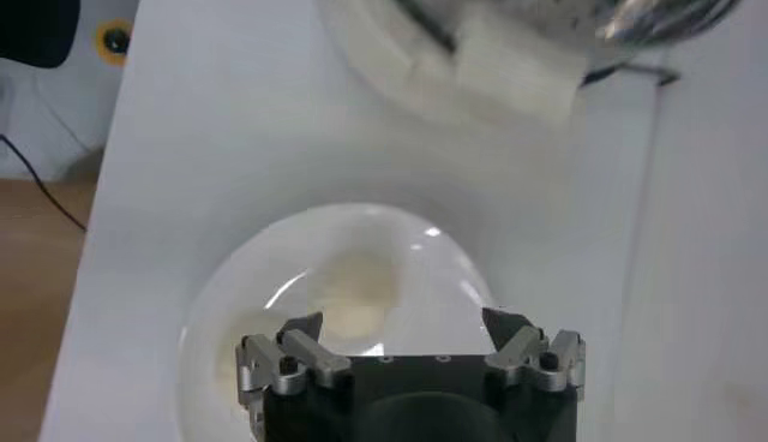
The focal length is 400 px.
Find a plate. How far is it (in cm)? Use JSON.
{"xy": [444, 281], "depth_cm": 40.9}
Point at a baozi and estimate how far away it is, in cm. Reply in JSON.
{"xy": [354, 294], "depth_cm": 39.2}
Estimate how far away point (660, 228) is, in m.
0.492
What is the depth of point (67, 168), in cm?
82.1
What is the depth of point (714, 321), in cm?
41.7
